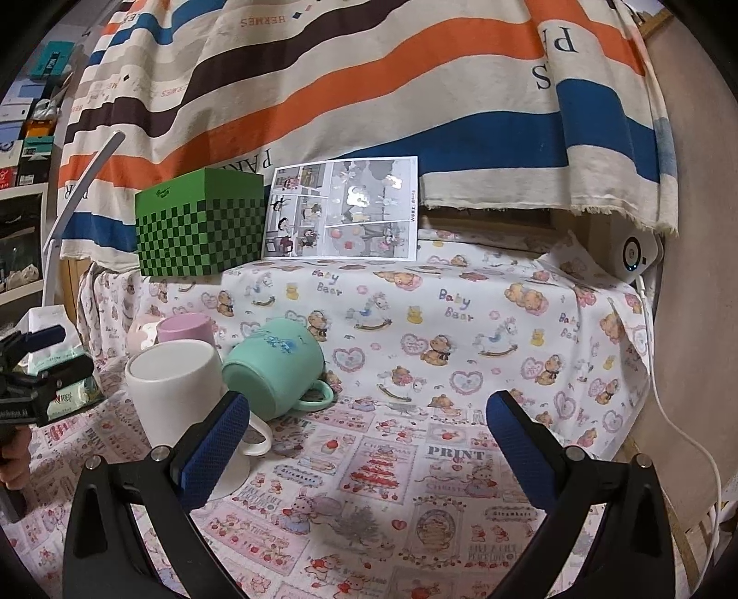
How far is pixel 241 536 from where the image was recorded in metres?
0.134

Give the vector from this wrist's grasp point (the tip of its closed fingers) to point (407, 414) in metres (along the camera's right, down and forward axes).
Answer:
(0.041, 0.077, 0.164)

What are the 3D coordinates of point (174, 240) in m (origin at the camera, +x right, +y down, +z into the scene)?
(-0.254, -0.091, 0.298)

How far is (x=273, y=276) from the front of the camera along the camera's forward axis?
303 millimetres

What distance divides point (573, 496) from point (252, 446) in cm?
21.6

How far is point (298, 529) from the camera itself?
0.489 feet

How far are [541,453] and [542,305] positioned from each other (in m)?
0.221

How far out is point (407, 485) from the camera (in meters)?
0.195

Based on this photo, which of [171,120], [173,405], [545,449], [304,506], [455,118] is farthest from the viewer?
[171,120]

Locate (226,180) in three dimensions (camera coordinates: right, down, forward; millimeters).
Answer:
(-182, -165, 300)

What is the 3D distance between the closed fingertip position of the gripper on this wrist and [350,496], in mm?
121

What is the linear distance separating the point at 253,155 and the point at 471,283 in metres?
0.397

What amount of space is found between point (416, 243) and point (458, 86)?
0.212 meters

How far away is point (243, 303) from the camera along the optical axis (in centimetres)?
32.3

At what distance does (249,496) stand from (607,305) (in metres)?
0.375

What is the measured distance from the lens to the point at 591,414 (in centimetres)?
25.5

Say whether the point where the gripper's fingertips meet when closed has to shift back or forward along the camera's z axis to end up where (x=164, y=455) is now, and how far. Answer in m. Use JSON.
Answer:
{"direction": "back", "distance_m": 0.070}

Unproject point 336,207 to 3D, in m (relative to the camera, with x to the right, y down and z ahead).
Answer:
(-0.046, -0.145, 0.379)

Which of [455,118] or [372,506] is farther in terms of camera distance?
[455,118]

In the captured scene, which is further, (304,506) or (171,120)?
(171,120)

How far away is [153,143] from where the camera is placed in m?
0.343

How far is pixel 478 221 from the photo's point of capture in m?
0.359

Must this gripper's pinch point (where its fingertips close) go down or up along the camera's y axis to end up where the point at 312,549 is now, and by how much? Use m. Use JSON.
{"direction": "down", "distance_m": 0.121}

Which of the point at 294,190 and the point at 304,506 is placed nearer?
the point at 304,506

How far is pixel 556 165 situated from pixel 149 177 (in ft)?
2.022

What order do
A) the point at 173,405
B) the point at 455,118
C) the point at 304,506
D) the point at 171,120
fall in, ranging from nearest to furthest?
the point at 173,405 < the point at 304,506 < the point at 455,118 < the point at 171,120

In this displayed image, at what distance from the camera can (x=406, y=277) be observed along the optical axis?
273 millimetres
